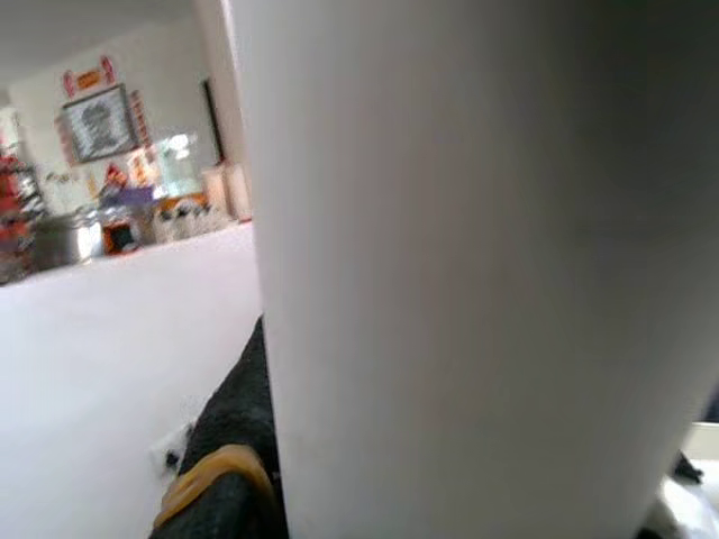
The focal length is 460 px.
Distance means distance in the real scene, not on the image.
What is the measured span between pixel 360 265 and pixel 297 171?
0.01 meters

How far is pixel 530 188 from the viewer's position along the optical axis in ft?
0.15

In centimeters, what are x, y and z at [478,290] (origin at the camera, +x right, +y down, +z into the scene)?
(1.3, 0.3, 5.1)

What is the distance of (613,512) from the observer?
0.210 feet

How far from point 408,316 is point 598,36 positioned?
0.03 metres

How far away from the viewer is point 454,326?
0.174 ft

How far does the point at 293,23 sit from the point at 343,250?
0.03 meters

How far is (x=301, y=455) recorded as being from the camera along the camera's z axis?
6.6cm

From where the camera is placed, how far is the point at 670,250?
0.160ft

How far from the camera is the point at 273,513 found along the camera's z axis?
0.07m

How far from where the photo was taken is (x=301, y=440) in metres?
0.07

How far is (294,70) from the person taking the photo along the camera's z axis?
0.05 metres

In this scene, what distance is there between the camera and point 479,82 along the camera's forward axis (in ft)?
0.15

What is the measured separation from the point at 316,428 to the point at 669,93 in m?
0.06

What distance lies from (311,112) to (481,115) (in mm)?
18

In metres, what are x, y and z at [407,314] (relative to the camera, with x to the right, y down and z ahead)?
(0.005, 0.006, 0.054)

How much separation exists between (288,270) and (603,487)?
5.1 cm

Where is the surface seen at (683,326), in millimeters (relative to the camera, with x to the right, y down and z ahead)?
(37, 7, 52)
